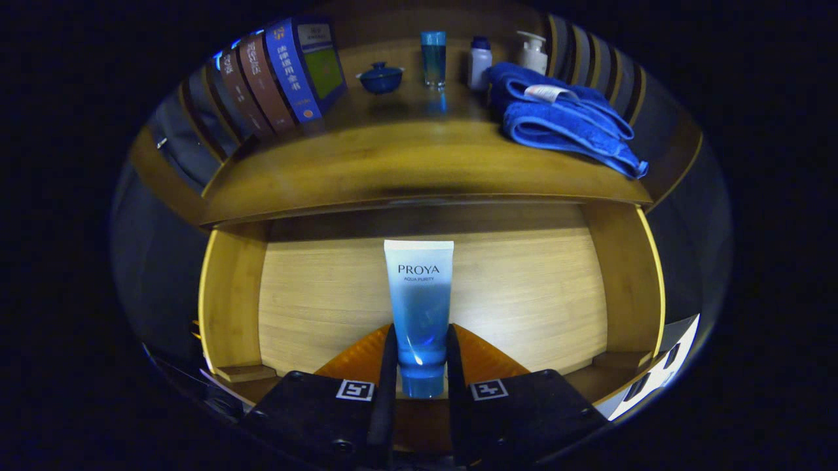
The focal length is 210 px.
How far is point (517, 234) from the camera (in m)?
0.24
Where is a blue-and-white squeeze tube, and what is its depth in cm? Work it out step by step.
Position in the image: (419, 308)
Opposite edges: (392, 319), (449, 319)
Apparent size = 449 - 392 = 57 px
True size: about 3.4 cm
Distance = focal length * true size / apparent size = 210 * 3.4 / 57 = 12.5 cm
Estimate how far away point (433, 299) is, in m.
0.12
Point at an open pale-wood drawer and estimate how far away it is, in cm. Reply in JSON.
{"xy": [314, 294], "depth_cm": 22.5}
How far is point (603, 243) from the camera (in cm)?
21.1
